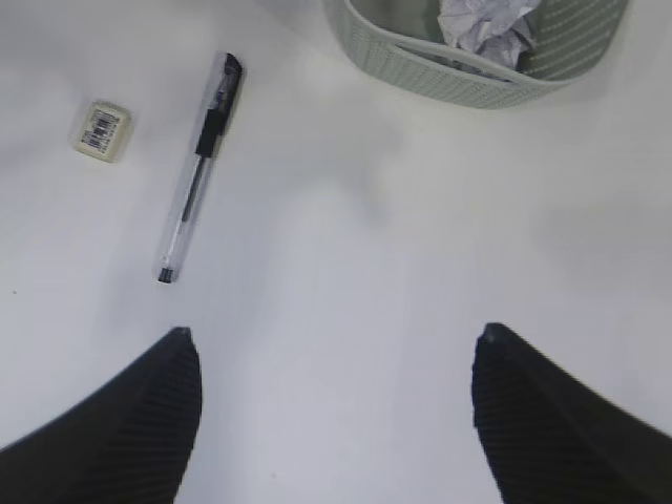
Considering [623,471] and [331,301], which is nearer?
[623,471]

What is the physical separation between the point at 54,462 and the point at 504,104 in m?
0.301

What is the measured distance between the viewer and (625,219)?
0.354m

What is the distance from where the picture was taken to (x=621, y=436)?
0.242 ft

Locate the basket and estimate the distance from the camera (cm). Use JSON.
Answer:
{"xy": [420, 62], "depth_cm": 26.8}

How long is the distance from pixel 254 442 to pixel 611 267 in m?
0.261

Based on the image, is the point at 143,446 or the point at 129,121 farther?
the point at 129,121

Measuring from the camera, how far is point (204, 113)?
0.334 meters

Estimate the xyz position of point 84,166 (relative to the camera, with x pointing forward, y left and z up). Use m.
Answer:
(0.325, 0.159, 0.041)

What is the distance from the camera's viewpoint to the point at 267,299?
329 mm

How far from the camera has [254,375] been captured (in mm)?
325

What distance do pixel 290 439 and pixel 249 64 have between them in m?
0.242

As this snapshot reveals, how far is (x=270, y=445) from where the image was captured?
324 mm

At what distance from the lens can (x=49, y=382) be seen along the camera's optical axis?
1.031 feet

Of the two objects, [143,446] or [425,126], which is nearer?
[143,446]

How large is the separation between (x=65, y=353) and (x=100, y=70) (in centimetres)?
17.7

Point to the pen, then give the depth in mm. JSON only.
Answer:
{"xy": [196, 168], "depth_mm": 327}

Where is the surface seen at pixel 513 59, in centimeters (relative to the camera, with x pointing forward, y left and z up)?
(32.1, -10.9, 10.7)

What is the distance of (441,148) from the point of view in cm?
34.6
